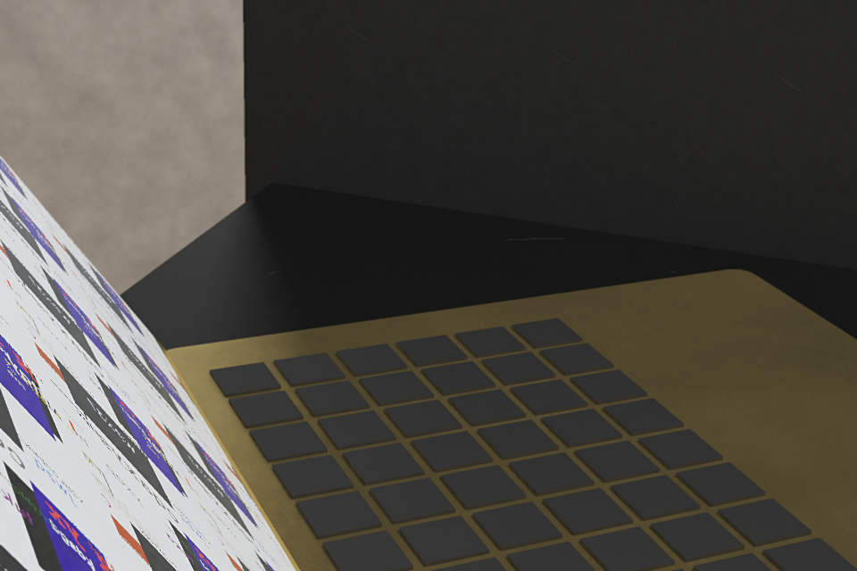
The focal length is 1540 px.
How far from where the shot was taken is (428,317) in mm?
474

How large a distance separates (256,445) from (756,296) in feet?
0.611

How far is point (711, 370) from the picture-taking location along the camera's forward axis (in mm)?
447

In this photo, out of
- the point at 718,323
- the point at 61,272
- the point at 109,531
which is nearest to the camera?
the point at 109,531

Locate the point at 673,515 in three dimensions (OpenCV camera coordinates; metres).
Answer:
(0.059, 0.056, 0.372)

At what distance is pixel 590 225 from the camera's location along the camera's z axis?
583 mm

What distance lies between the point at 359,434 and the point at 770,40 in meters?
0.229

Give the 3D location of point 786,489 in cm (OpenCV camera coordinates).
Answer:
(9.0, 5.1, 38.5)

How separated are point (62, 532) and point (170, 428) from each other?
156mm

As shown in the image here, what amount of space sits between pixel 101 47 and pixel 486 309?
6.490 feet

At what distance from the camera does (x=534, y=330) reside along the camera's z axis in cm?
46.6

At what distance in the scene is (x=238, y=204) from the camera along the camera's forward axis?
2.453 meters

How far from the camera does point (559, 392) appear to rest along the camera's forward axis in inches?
16.86

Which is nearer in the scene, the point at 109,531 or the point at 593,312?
the point at 109,531

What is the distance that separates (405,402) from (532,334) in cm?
5.9

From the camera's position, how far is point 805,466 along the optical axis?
1.301 feet

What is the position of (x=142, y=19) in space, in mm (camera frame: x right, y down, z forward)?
(-435, -406, 2336)

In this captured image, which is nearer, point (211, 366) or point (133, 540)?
point (133, 540)

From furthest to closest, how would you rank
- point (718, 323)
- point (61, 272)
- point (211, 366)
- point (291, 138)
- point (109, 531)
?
point (291, 138), point (718, 323), point (211, 366), point (61, 272), point (109, 531)

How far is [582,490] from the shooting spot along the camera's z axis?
38.1 centimetres

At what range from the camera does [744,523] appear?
1.207 ft

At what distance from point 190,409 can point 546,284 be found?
18.9 cm

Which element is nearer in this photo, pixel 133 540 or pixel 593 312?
pixel 133 540
